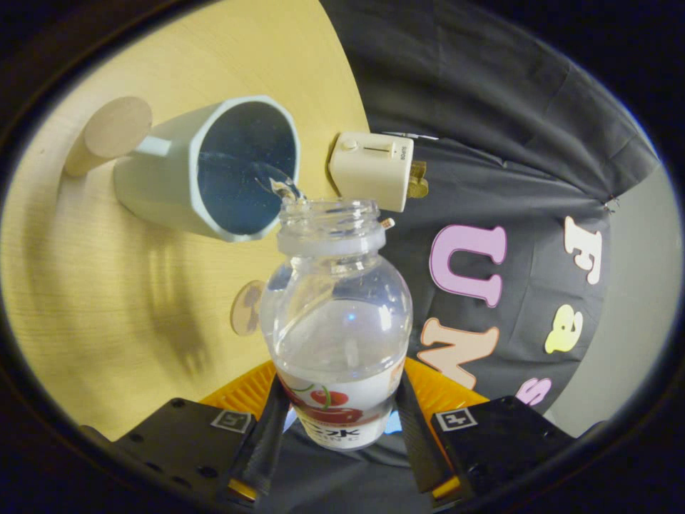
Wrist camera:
[INFO] d_depth(the point at (526, 215), the point at (396, 328)) (cm): 64.3
[INFO] depth reading for the cream toaster-shaped box located at (372, 170) (cm): 40.9
[INFO] additional distance the point at (445, 270) beyond the point at (282, 361) (cm): 68.5
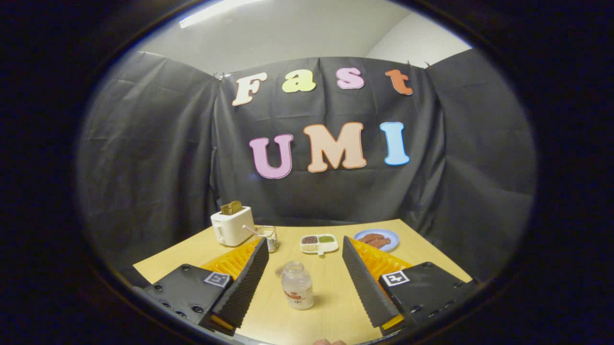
[INFO] depth reading for the white divided dish located at (319, 243) (cm): 59.9
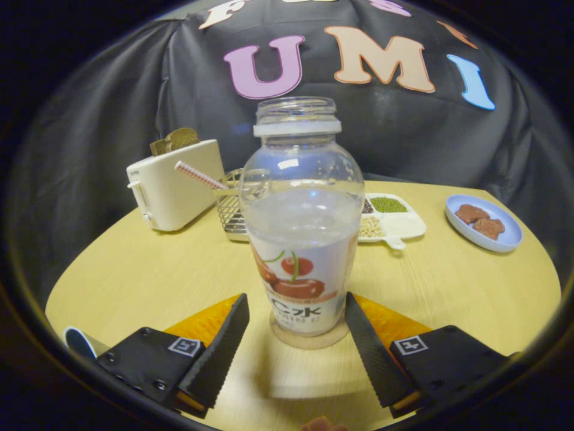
[INFO] depth reading for the red-striped straw located at (199, 175) (cm): 23.6
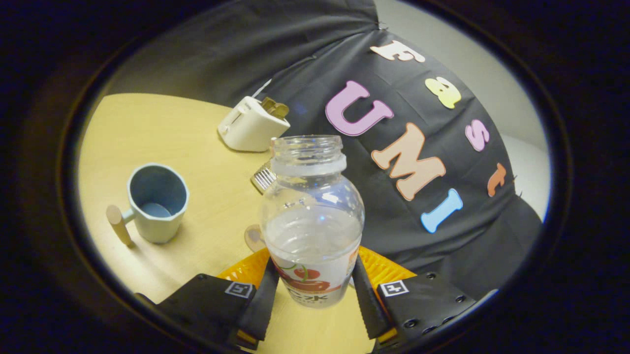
[INFO] depth reading for the small round wooden disc located at (254, 237) (cm): 28.8
